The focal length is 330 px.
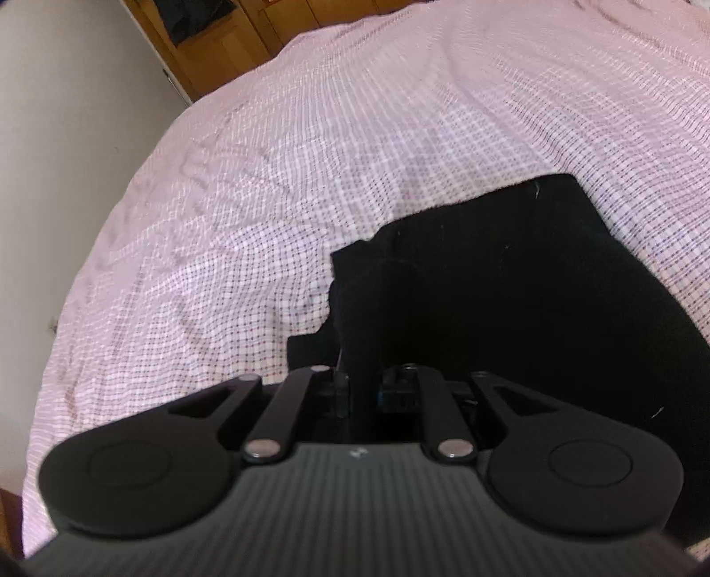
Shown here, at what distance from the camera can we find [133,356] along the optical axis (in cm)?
30.6

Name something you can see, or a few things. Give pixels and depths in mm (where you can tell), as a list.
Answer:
- small black garment (510, 284)
- pink checked bedspread (310, 133): 430 mm

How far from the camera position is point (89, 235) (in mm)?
1448

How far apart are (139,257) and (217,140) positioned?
0.996ft

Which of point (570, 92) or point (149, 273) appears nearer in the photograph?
point (570, 92)

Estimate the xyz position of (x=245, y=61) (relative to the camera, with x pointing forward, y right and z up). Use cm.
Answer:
(246.3, -107.9, 202.3)

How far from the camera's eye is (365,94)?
0.444 metres

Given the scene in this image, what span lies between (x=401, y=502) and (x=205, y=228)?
0.415m

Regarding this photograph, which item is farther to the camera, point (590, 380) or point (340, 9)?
point (340, 9)

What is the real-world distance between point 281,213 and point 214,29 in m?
3.117

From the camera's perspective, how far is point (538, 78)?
31.6 centimetres

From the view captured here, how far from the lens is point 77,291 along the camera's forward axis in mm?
491

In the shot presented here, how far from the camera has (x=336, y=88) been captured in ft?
1.656

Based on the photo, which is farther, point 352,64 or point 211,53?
point 211,53

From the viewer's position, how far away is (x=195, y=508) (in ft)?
0.133

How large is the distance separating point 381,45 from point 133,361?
2.352 ft

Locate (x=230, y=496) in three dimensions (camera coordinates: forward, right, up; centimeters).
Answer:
(4.6, -2.3, -3.9)

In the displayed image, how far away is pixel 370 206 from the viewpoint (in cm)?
28.9
